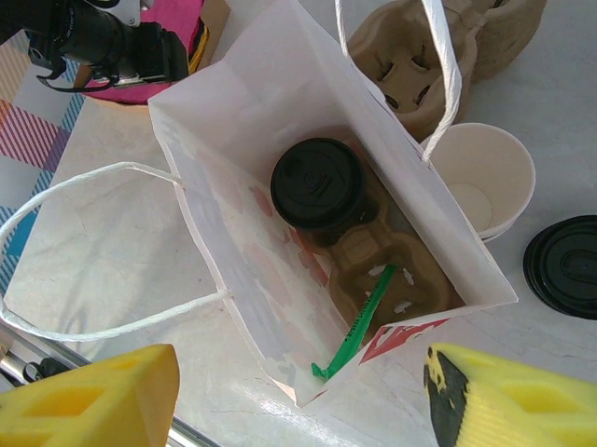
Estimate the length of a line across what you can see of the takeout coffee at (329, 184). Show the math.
Real span ≈ 8.4 cm
Edge pixels: (279, 213), (362, 166)
Apparent span = sqrt((362 - 279)^2 + (213 - 166)^2) = 95 px
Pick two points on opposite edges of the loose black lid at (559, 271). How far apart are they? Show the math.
Real span ≈ 8.2 cm
Edge pixels: (559, 222), (559, 311)
Apparent span = 311 - 222 = 89 px
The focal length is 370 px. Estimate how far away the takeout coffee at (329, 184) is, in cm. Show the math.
Distance = focal length * real span / apparent span = 370 * 8.4 / 95 = 32.7 cm
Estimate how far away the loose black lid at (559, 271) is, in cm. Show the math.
Distance = focal length * real span / apparent span = 370 * 8.2 / 89 = 34.1 cm
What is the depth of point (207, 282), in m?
0.50
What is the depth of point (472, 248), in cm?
17.0
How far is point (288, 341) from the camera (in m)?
0.21
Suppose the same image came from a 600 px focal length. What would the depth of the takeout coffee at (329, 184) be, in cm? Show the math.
Distance = focal length * real span / apparent span = 600 * 8.4 / 95 = 53.1 cm
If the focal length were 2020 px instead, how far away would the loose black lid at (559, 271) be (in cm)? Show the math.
Distance = focal length * real span / apparent span = 2020 * 8.2 / 89 = 186.1 cm
